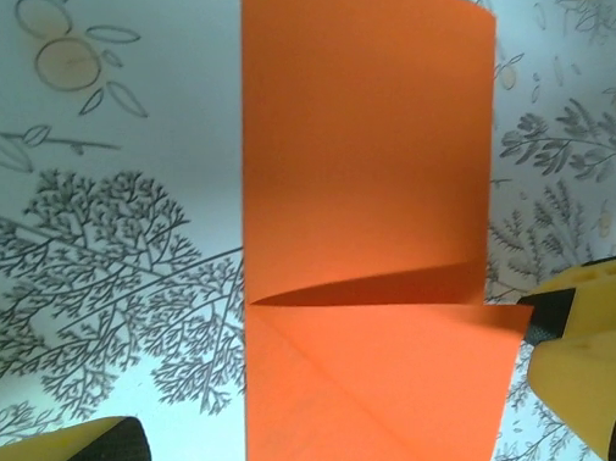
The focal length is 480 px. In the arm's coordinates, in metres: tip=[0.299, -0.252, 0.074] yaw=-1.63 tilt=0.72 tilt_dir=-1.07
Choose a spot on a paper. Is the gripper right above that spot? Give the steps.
Paper: pixel (365, 214)
Spot straight below the gripper: (258, 366)
Error right in the picture ≈ 0.037 m
Error up in the picture ≈ 0.044 m
Picture right, in the arm's axes = (cos(yaw), sin(yaw)) = (cos(-1.63), sin(-1.63)) = (-0.059, -0.998)
Picture up, in the arm's axes = (-sin(yaw), cos(yaw)) = (0.998, -0.059)
Move = error right × picture right + error up × picture up = 0.037 × (-0.059, -0.998) + 0.044 × (0.998, -0.059) = (0.042, -0.040) m
Goal = tip + move = (0.299, -0.252) + (0.042, -0.040) = (0.341, -0.292) m
Length of the move = √(0.042² + (-0.040)²) = 0.058 m
Lined up (within 0.02 m)? 0.058 ≥ 0.02, so no
